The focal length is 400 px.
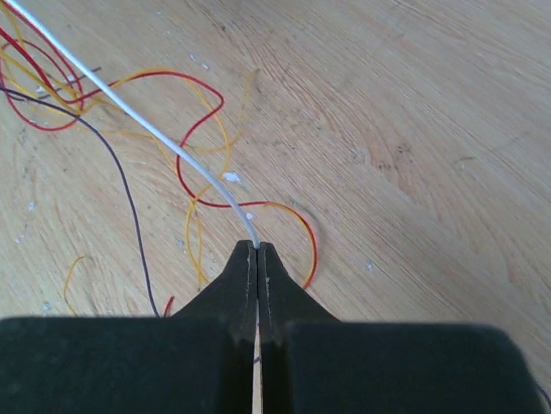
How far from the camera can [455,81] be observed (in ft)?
1.00

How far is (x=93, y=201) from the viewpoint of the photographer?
313mm

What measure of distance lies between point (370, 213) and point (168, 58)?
220 mm

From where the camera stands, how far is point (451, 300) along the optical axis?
0.26 m

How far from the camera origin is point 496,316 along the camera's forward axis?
0.25 m

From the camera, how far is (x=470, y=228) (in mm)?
272

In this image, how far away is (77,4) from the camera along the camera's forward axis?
0.38m

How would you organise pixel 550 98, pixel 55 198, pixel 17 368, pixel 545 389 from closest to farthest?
pixel 17 368
pixel 545 389
pixel 550 98
pixel 55 198

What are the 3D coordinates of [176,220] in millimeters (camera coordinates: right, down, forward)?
(-75, 10, 300)

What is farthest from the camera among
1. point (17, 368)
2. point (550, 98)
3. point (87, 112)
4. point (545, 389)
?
point (87, 112)

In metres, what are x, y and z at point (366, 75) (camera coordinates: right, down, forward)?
(0.073, -0.106, 0.317)

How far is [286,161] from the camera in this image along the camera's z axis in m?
0.30

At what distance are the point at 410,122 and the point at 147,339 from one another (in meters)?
0.30

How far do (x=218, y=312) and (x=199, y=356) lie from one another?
0.04m

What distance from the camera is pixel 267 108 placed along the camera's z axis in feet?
1.05

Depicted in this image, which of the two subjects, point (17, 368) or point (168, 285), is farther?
point (168, 285)

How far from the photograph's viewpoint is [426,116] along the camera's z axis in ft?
0.98

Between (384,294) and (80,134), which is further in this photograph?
(80,134)

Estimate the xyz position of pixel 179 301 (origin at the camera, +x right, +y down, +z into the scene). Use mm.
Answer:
(-68, 67, 281)

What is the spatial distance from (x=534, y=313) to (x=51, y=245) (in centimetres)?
34.6

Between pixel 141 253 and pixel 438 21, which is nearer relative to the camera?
pixel 141 253

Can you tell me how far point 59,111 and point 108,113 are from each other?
0.155ft

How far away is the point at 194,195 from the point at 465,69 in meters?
0.23
